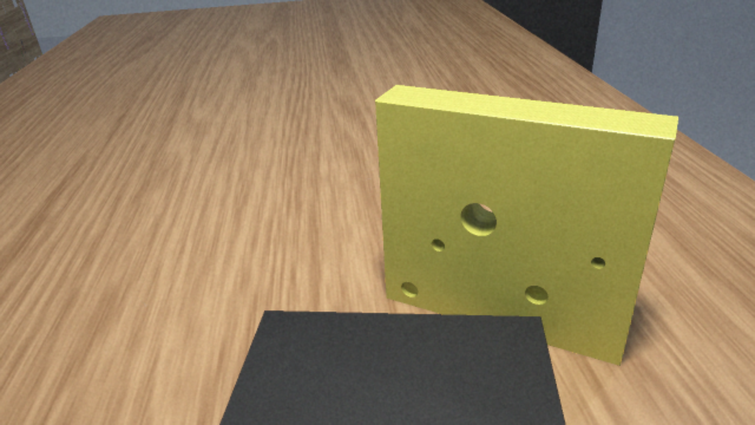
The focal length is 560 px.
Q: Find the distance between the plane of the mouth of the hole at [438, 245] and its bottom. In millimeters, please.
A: 6
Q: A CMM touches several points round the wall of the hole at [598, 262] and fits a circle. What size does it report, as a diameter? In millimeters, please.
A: 8
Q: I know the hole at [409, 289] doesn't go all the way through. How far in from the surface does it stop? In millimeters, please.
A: 4
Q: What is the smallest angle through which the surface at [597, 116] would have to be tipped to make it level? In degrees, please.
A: 0
